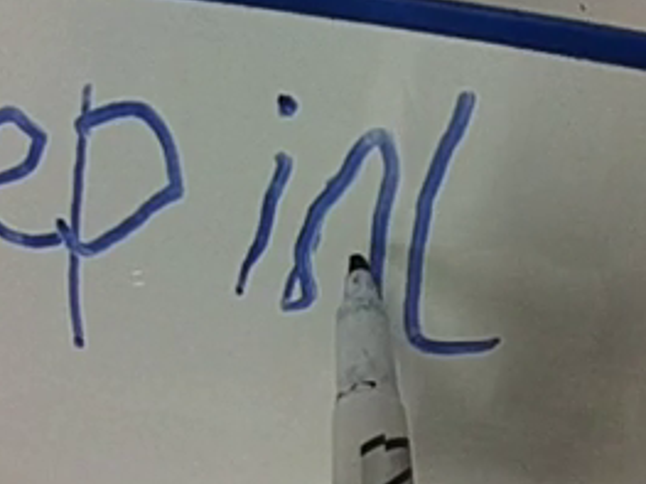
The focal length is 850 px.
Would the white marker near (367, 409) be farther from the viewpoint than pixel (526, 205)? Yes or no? no
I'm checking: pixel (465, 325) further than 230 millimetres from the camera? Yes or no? no
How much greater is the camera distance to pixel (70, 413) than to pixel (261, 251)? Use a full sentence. Pixel (70, 413) is farther from the camera than pixel (261, 251) by 31 millimetres.
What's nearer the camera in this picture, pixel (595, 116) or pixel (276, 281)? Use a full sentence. For pixel (595, 116) versus pixel (276, 281), closer to the camera is pixel (595, 116).
